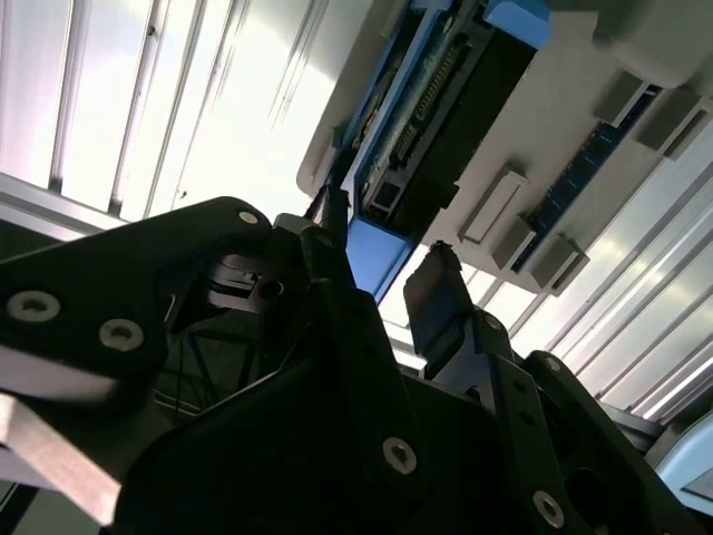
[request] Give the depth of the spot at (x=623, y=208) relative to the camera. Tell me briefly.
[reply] 314 millimeters or so.
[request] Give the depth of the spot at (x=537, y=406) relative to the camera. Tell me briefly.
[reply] 89 millimeters or so.
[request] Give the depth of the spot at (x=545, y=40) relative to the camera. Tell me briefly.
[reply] 110 millimeters or so.
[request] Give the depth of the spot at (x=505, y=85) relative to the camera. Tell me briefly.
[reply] 122 millimeters or so.
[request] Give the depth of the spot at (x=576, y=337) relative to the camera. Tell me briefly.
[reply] 374 millimeters or so.
